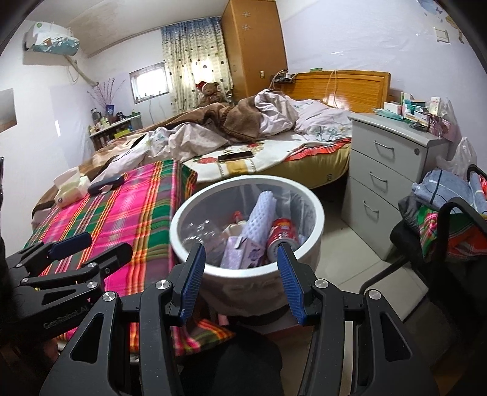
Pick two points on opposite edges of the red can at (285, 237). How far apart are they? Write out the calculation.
Physical span ≈ 4.7 cm
Edge pixels: (266, 242), (297, 234)
Span in the image = sqrt((297 - 266)^2 + (242 - 234)^2) = 32 px
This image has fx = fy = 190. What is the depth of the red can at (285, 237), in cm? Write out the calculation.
Depth = focal length * physical span / span in the image = 190 * 4.7 / 32 = 27.9 cm
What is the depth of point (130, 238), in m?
0.281
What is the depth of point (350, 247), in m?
0.773
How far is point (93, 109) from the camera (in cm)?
189.5
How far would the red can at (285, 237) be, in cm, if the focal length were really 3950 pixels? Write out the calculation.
Depth = focal length * physical span / span in the image = 3950 * 4.7 / 32 = 580.2 cm
